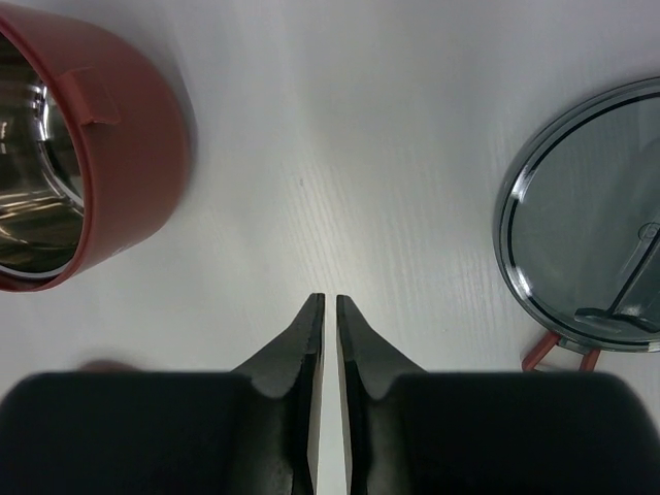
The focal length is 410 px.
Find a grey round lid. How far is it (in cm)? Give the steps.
Position in the image: (579, 217)
Edge pixels: (577, 106), (577, 341)
Span in the image = 341 - 106 = 235 px
Physical span ≈ 12.8 cm
Depth = focal length * physical span / span in the image = 410 * 12.8 / 235 = 22.3 cm
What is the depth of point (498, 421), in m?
0.03
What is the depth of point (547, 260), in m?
0.22
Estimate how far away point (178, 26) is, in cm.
23.9
